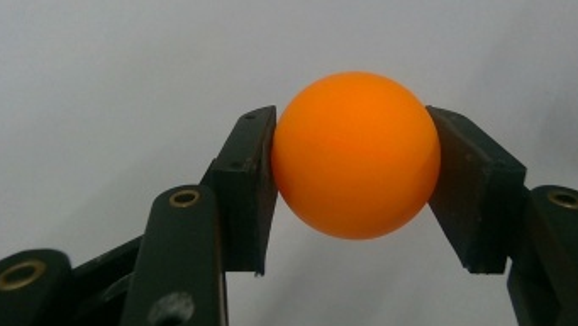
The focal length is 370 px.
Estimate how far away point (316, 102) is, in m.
0.089
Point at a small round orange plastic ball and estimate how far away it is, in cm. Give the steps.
Position in the image: (355, 145)
Opposite edges: (272, 155), (439, 155)
Size in pixels = 439 − 272 = 167 px
Physical size ≈ 4.1 cm
Depth = focal length × physical size / size in pixels = 370 × 4.1 / 167 = 9.1 cm
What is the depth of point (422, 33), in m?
0.234
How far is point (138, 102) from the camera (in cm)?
18.3
